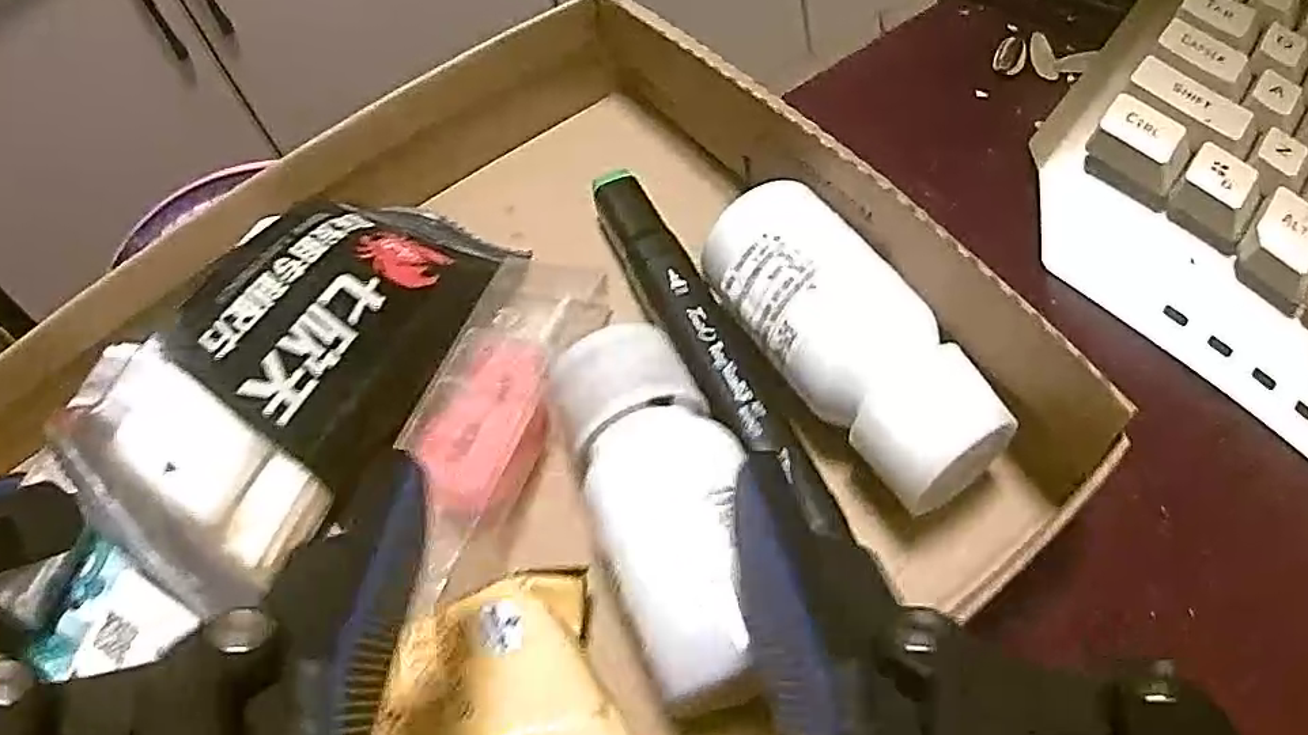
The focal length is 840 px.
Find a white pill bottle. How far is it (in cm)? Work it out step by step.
Position in the image: (811, 291)
Opposite edges: (795, 388), (916, 291)
Size in pixels = √((916 - 795)² + (388 - 291)²) = 155 px
Physical size ≈ 3.3 cm
Distance = focal length × physical size / size in pixels = 840 × 3.3 / 155 = 17.9 cm
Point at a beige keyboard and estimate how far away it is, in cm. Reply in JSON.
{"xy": [1271, 242], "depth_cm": 15.3}
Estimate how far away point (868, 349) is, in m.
0.163
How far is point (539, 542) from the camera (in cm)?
18.6
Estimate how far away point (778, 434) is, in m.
0.170
